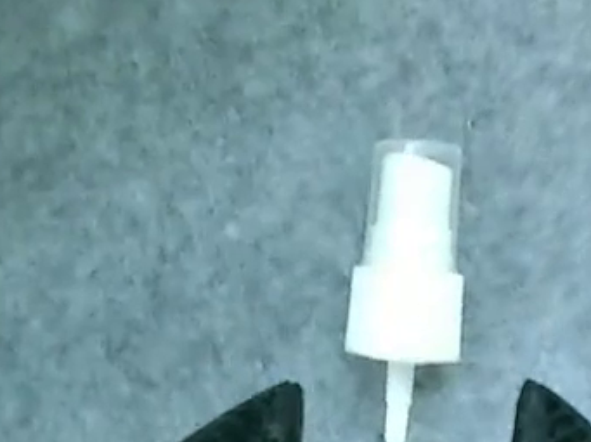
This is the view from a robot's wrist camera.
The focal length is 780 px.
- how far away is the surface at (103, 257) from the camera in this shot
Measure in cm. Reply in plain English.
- The camera sees the surface at (103, 257) at a depth of 17.5 cm.
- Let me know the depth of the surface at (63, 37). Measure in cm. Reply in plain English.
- The surface at (63, 37) is at a depth of 17.6 cm.
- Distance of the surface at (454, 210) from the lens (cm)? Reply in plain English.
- The surface at (454, 210) sits 15.5 cm from the camera.
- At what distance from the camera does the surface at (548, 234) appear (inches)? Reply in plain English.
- From the viewpoint of this photo, the surface at (548, 234) is 6.1 in away.
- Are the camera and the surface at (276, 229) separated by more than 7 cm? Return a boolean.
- true
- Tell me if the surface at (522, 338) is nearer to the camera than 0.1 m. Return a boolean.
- false
